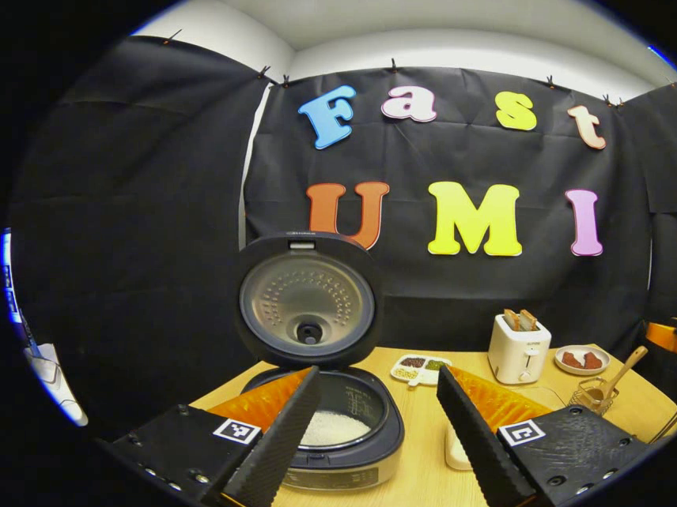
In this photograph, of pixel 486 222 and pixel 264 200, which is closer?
pixel 486 222

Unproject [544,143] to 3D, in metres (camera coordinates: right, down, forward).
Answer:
(0.755, -0.505, 0.636)

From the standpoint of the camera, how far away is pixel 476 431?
64 mm

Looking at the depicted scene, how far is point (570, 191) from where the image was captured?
589 mm

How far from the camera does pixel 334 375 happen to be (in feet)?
1.17

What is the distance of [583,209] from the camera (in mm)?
567

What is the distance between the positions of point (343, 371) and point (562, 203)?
92.3 centimetres

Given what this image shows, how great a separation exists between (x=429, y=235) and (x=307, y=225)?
1.428 ft

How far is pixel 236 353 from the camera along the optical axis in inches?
36.69

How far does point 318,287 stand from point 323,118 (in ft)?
2.96

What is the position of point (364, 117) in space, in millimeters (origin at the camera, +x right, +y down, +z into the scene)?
(73, -617, 869)

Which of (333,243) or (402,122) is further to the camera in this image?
(402,122)

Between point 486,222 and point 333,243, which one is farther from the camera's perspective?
point 486,222

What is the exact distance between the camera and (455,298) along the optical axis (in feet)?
2.48

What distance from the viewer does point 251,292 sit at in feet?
1.14

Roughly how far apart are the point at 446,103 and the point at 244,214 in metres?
0.96

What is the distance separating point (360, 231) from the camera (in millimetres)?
860
